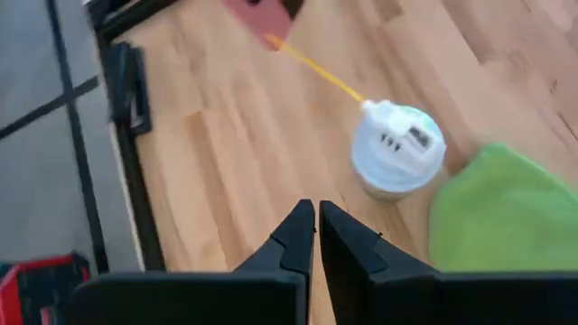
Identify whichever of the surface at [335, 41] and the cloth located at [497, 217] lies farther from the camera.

surface at [335, 41]

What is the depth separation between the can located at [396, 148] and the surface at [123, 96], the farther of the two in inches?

9.4

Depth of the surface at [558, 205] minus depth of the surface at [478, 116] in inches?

-2.5

